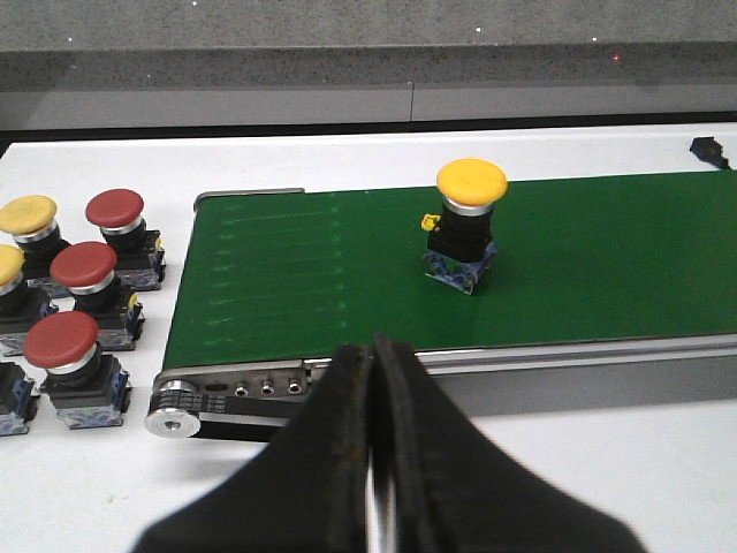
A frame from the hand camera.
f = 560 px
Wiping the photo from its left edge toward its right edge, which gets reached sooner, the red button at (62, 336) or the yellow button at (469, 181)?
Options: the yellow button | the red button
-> the red button
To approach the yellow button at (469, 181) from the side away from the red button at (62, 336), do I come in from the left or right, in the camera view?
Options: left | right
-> right
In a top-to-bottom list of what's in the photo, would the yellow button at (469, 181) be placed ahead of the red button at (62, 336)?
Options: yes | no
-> yes
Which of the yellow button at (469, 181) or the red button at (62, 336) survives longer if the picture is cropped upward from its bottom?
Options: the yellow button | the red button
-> the yellow button
